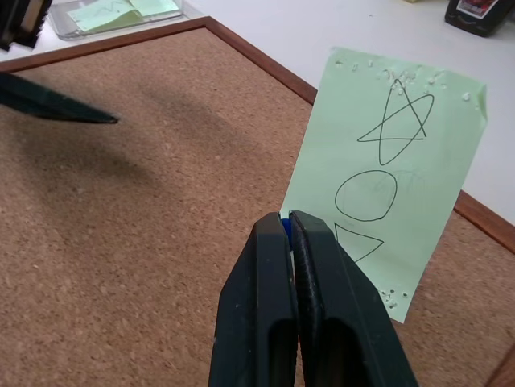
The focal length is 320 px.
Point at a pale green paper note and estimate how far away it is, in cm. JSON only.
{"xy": [387, 201], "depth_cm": 10.5}
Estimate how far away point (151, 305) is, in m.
0.144
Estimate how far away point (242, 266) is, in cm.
7.5
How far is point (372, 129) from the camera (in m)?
0.105
